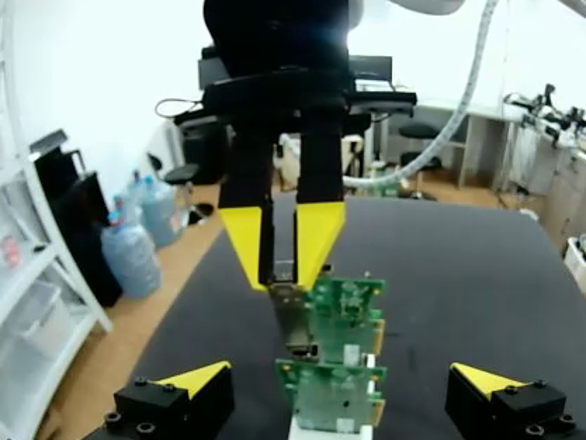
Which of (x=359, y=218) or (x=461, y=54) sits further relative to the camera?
(x=461, y=54)

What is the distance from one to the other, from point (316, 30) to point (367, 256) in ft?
1.286

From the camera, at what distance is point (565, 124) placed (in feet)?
4.074

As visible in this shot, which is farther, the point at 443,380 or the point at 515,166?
the point at 515,166

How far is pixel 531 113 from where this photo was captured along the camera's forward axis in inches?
62.69

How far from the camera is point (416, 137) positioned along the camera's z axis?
2070mm

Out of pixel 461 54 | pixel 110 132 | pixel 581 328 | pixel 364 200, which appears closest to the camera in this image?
pixel 581 328

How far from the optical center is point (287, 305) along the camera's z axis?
144mm

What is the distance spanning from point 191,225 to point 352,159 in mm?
1278

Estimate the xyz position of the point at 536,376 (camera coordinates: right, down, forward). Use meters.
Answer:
(0.288, 0.181, 0.229)

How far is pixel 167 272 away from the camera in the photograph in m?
1.710

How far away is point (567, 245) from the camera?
126.1 centimetres

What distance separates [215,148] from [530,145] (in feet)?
9.522

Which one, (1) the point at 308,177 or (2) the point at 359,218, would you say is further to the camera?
(2) the point at 359,218

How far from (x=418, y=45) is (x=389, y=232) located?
2437 mm

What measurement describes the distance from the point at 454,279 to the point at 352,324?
0.258 meters

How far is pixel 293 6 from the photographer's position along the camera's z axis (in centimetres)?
11.2

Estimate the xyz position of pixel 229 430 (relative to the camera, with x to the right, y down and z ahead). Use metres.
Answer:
(-0.075, 0.212, 0.246)

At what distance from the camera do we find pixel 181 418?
6.5 cm

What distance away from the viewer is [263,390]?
287 millimetres

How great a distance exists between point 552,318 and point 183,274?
5.685ft

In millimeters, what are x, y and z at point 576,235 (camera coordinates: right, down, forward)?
(1745, 25, 1218)

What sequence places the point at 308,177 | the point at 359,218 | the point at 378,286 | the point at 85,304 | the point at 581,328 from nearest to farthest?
the point at 308,177 < the point at 378,286 < the point at 581,328 < the point at 359,218 < the point at 85,304
